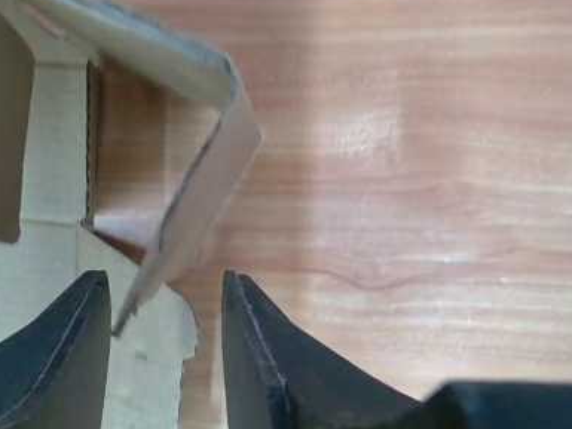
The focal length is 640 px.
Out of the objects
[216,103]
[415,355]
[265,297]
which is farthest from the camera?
[415,355]

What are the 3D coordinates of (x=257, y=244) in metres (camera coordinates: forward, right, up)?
(0.197, -0.009, -0.009)

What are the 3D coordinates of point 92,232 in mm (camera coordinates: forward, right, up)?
(196, -61, -6)

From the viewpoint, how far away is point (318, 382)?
86 mm

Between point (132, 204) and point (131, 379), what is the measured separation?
0.057m

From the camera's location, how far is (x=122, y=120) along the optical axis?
19.2 centimetres

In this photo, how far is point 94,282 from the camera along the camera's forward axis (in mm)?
131

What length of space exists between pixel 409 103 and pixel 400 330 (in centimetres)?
6.7

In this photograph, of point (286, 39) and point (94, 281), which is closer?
point (94, 281)

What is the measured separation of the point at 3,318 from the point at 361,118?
131 millimetres

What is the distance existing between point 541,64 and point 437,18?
0.031 meters

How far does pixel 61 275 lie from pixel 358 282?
93mm

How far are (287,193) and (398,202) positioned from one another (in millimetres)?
32

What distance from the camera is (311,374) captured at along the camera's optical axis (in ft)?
0.290

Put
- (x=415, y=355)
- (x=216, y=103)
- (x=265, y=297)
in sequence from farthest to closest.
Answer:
(x=415, y=355)
(x=216, y=103)
(x=265, y=297)

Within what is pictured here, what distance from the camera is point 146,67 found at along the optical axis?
0.169 m

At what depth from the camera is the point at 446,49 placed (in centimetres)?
19.0

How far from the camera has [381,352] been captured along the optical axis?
20.1cm

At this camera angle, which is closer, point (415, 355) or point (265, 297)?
point (265, 297)

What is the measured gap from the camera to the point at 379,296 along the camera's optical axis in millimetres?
198

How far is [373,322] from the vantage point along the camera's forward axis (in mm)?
200

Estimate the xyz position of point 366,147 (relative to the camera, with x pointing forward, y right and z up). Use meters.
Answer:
(0.193, 0.022, 0.019)

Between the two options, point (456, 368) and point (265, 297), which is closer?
point (265, 297)
